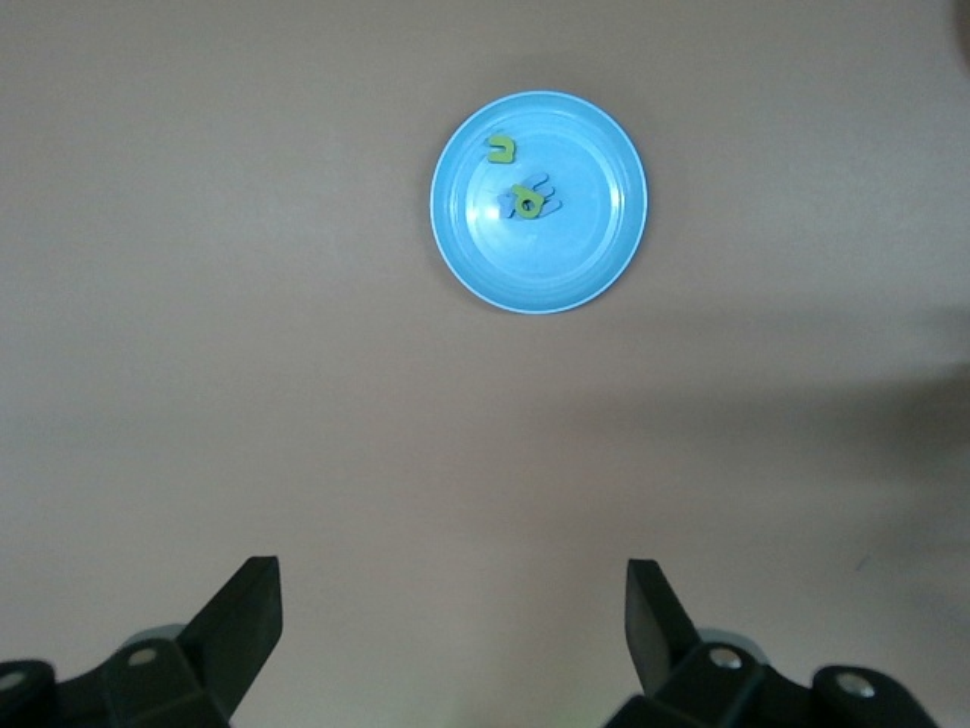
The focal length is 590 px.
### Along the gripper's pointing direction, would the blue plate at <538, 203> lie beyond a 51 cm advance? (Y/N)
N

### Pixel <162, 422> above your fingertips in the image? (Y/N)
Y.

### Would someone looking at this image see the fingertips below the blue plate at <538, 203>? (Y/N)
Y.

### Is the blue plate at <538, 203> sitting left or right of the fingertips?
Looks like right.

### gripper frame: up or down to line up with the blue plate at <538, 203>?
You'd move up.

